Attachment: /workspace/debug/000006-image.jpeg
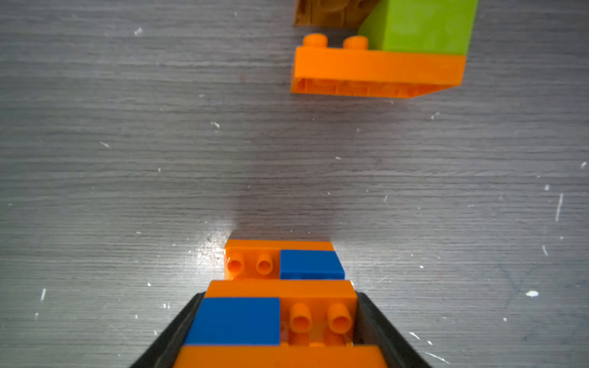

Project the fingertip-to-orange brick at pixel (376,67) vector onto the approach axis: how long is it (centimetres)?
About 2.4 centimetres.
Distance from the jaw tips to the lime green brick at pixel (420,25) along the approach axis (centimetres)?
2.7 centimetres or so.
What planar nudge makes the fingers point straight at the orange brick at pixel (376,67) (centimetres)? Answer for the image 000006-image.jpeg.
Go 3.3 centimetres to the right and 9.0 centimetres up.
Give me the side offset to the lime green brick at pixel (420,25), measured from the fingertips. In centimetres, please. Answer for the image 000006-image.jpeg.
I'd say 4.7 centimetres to the right.
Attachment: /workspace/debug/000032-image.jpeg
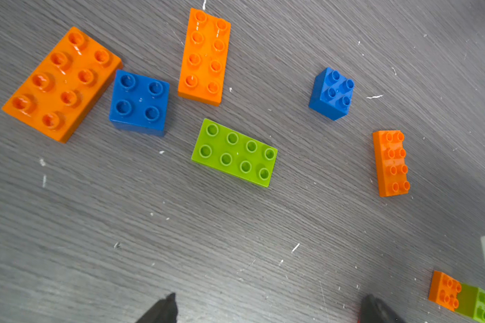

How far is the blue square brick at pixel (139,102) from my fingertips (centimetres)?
About 13.7 centimetres.
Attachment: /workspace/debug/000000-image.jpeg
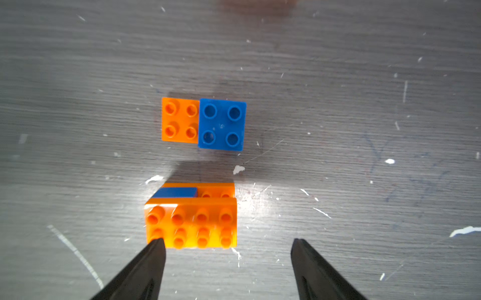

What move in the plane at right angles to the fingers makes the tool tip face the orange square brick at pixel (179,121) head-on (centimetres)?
That's 4.2 centimetres to the left and 4.9 centimetres up.
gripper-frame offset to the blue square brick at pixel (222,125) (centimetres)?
Move the gripper 0.8 centimetres to the left, 5.1 centimetres up and 4.6 centimetres forward.
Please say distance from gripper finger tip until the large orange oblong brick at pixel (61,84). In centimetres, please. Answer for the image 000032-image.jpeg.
Roughly 17.0 centimetres.
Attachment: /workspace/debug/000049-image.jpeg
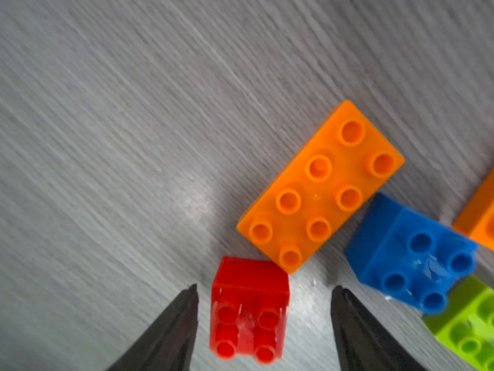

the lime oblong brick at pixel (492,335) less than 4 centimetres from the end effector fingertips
no
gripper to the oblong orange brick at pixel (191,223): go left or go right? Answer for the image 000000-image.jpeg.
Left, that's it.
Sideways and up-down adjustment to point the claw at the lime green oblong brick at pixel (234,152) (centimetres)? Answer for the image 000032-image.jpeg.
2.3 centimetres to the left and 2.2 centimetres up, roughly.
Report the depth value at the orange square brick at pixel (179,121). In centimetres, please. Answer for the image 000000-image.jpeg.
13.0 centimetres, roughly.
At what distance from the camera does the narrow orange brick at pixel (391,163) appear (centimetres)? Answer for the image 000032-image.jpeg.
It's 24.6 centimetres away.
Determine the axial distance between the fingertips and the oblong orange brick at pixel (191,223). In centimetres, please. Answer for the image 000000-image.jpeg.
Something like 2.2 centimetres.
